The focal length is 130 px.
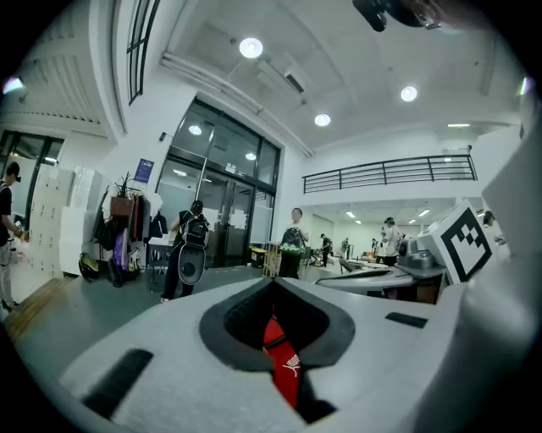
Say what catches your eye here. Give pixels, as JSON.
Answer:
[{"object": "red bag", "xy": [284, 363]}]

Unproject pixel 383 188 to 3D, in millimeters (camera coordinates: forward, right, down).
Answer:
(3017, 3361, -840)

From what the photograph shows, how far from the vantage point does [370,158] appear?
3.385 metres

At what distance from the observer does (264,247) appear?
422.1 cm

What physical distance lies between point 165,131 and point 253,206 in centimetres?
297.8

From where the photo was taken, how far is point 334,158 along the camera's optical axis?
441.8 cm

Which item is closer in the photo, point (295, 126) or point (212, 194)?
point (212, 194)

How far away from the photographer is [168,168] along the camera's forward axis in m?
2.273

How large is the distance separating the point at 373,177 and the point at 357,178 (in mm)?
502

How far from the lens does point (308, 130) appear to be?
13.767 feet

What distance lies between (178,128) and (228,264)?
3.673 metres

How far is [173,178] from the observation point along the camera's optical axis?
236.9cm

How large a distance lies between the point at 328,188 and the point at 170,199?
15.881 feet

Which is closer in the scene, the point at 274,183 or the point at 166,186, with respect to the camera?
the point at 166,186

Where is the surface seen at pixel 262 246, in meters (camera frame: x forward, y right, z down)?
(4.149, -0.259, 1.001)

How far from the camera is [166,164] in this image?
223.3cm

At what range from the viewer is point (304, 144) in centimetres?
488.5
